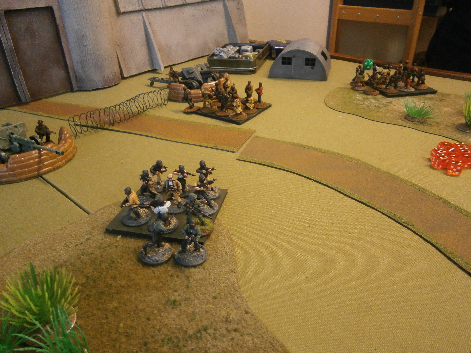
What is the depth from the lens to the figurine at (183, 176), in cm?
31.8
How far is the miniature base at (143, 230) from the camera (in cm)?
30.9
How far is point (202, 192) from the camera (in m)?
0.30
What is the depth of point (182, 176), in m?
0.31
